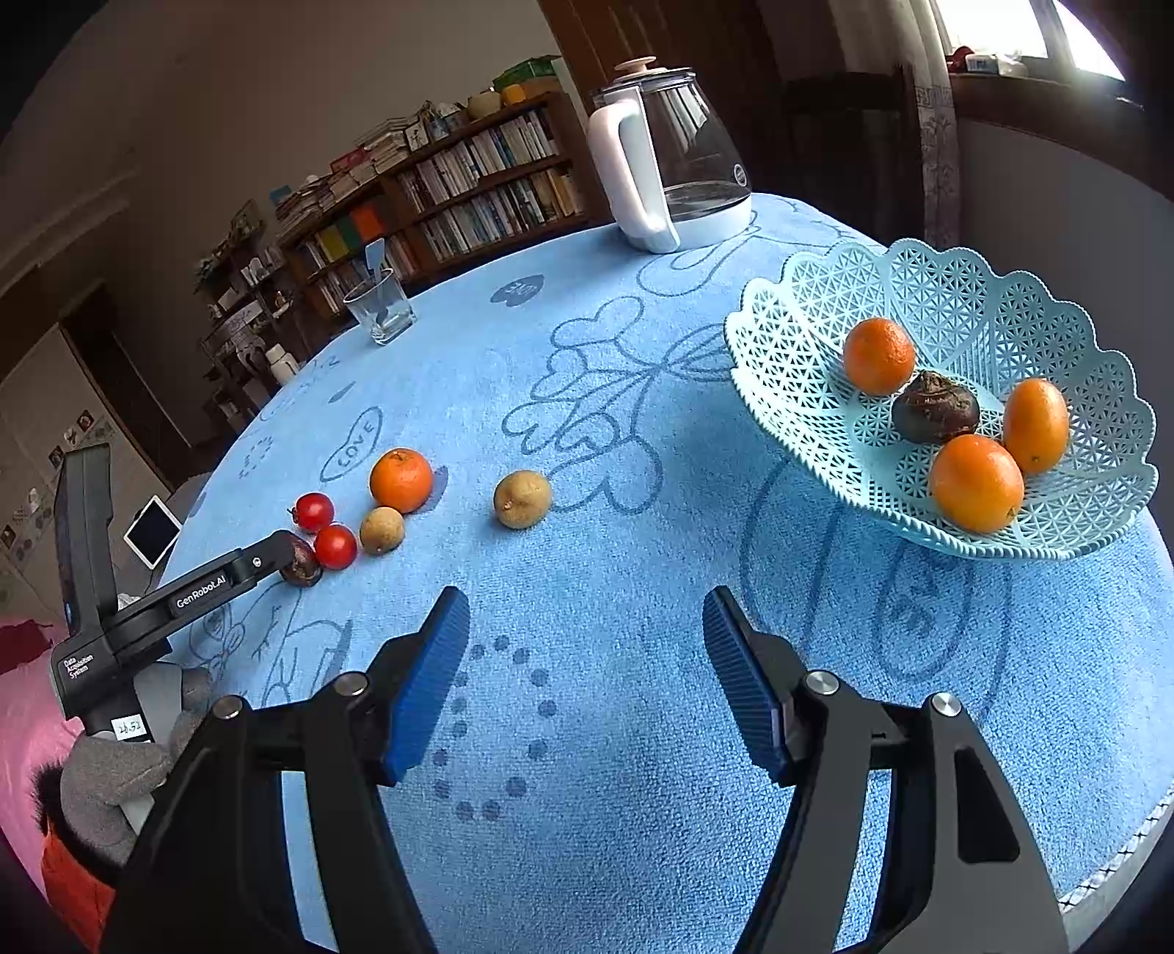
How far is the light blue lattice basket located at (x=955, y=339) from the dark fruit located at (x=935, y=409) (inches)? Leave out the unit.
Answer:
3.9
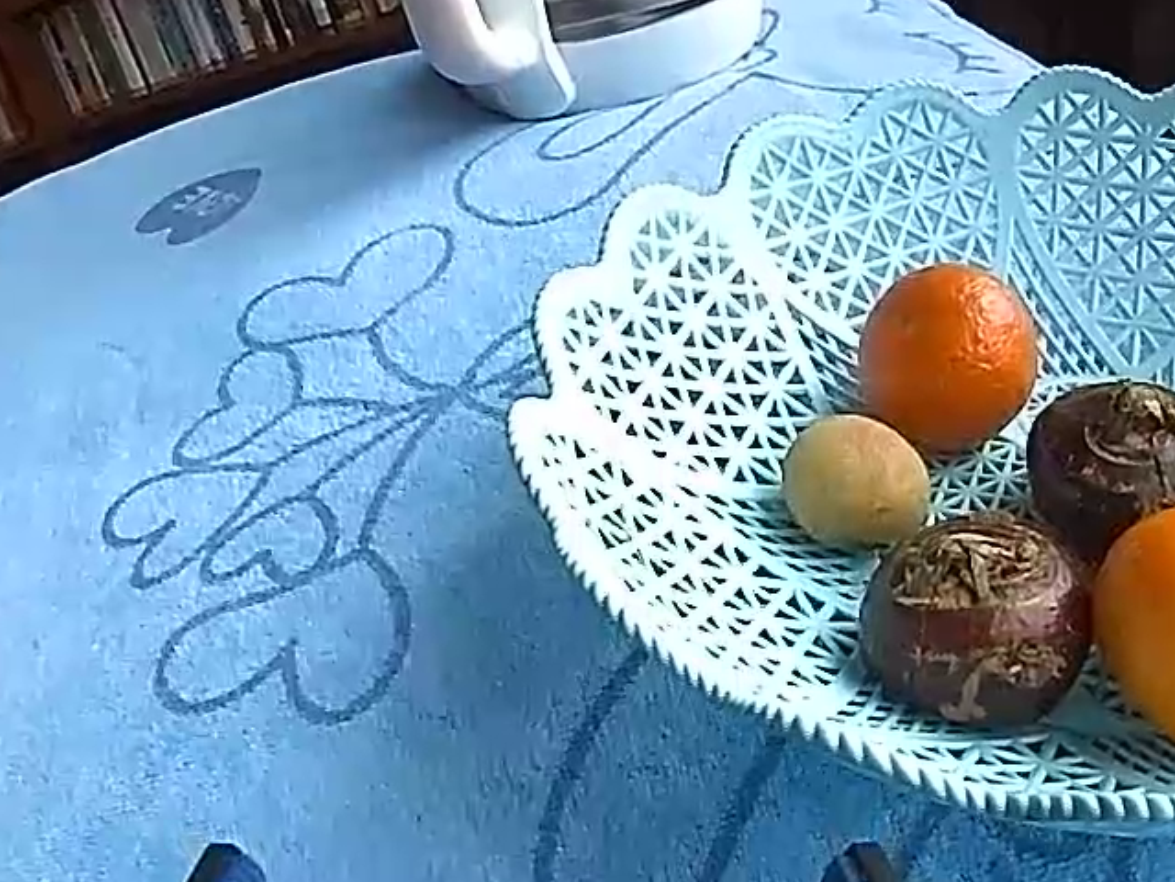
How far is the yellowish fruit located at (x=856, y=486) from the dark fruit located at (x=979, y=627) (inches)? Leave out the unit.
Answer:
1.8
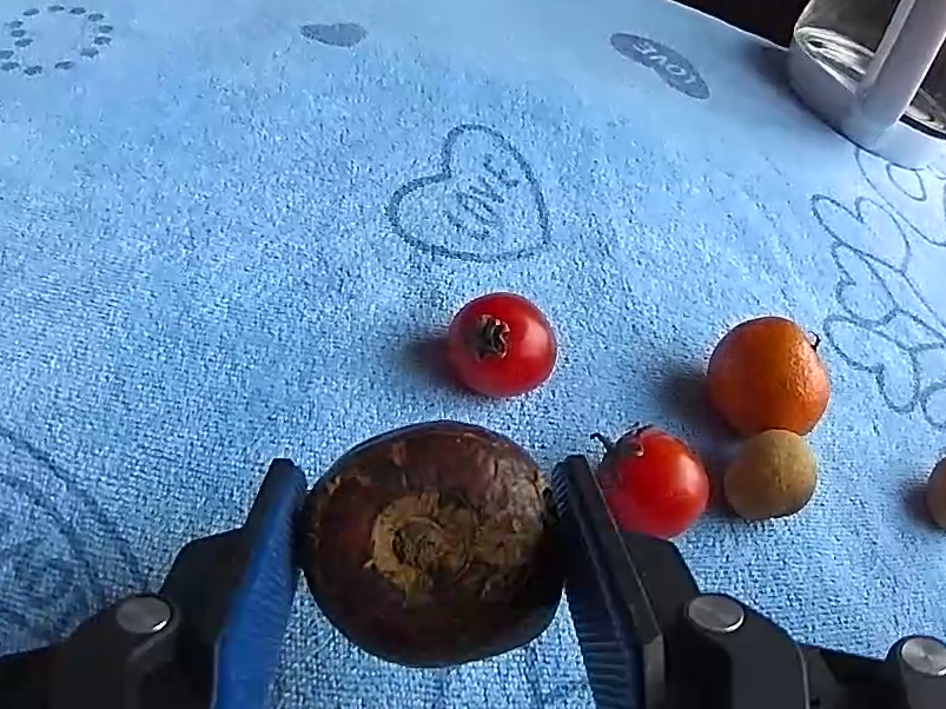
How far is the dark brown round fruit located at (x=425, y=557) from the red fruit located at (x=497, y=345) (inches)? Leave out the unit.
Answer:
3.3
